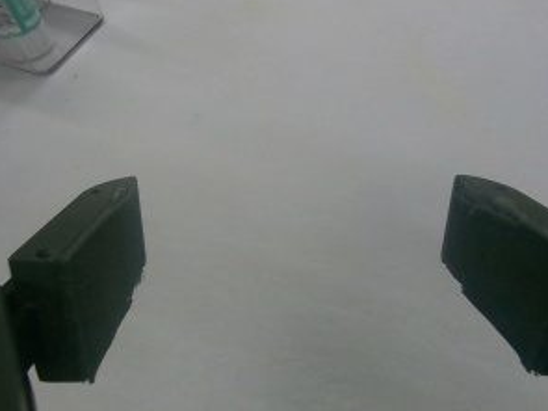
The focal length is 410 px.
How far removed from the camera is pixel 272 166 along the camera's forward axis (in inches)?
7.30

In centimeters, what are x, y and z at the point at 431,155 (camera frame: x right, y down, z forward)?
(7.3, -2.3, 18.9)

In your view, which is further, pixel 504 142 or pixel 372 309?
pixel 504 142

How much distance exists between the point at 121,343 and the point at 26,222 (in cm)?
7.1

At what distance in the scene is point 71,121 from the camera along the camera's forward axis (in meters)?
0.200

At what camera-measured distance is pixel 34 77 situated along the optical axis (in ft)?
0.710

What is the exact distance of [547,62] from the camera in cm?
22.3

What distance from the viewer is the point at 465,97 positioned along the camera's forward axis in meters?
0.209

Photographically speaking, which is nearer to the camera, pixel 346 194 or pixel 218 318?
pixel 218 318

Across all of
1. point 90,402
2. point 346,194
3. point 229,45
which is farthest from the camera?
point 229,45

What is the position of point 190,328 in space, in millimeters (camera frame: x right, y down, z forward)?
(-31, 45, 147)

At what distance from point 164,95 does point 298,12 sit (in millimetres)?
102

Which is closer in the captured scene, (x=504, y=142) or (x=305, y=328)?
(x=305, y=328)

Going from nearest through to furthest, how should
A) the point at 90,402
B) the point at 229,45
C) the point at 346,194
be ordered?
the point at 90,402 < the point at 346,194 < the point at 229,45

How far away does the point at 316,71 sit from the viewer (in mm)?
219

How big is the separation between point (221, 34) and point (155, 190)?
0.113 m

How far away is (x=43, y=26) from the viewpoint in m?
0.219

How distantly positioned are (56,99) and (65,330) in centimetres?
17.9

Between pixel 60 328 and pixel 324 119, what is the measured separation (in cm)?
16.0

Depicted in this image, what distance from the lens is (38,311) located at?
0.066 metres

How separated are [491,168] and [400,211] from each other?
0.167 feet

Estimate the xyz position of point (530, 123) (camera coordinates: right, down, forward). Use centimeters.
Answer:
(12.6, -4.0, 20.0)

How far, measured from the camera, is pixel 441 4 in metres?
0.252
